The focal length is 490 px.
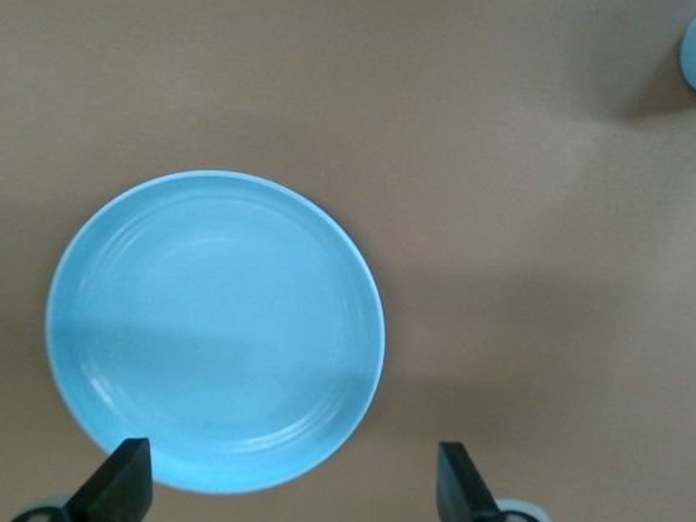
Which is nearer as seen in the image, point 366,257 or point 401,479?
point 366,257

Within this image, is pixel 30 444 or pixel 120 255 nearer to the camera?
pixel 120 255

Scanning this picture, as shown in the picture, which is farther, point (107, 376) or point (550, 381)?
point (550, 381)

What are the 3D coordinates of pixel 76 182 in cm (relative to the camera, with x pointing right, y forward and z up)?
(-16.2, 28.5, 4.7)

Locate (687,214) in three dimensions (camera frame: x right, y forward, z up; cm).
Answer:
(21.2, 31.0, 2.9)

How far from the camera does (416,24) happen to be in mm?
283

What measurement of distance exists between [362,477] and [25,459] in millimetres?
226

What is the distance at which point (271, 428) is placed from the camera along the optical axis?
1.019ft

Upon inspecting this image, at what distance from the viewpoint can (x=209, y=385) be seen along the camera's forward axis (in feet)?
1.000

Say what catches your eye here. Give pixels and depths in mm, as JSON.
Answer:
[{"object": "blue plate", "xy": [216, 348], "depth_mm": 301}]

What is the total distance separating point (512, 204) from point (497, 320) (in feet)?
0.242

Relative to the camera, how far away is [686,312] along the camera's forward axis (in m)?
0.321

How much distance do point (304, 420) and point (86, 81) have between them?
242 mm

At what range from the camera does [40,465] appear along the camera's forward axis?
12.31 inches

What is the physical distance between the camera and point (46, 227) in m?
0.288

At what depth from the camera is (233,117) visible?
11.22 inches

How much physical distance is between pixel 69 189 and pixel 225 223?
96 millimetres

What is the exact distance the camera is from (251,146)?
0.945 ft
